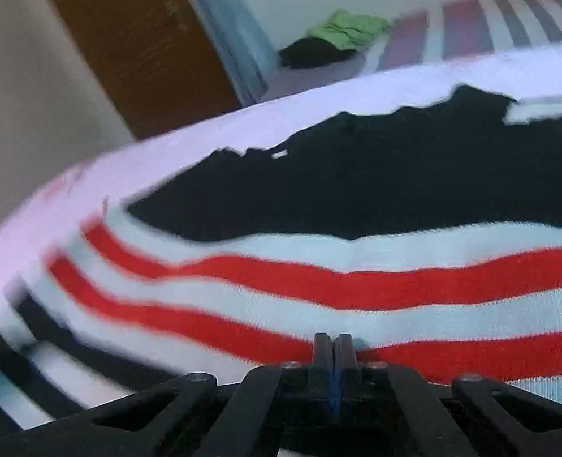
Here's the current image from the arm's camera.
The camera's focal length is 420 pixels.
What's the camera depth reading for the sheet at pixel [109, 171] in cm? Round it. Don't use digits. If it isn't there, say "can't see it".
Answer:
fifty-four centimetres
